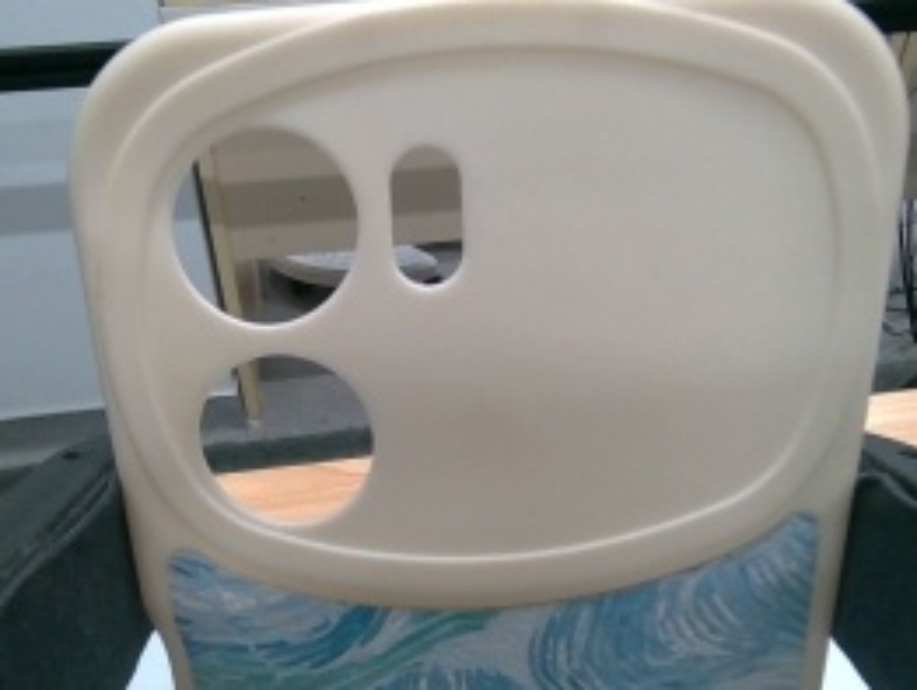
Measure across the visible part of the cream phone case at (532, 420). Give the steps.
Actual size ≈ 7.5 cm
Edge pixels: (110, 420), (862, 420)
Size in pixels = 862 - 110 = 752 px
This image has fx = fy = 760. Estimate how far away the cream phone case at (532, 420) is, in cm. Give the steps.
Depth = focal length × actual size / size in pixels = 760 × 7.5 / 752 = 7.6 cm
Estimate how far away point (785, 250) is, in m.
0.07
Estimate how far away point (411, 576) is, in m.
0.08
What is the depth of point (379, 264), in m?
0.07
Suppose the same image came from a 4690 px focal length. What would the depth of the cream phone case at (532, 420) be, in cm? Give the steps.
Depth = focal length × actual size / size in pixels = 4690 × 7.5 / 752 = 46.8 cm
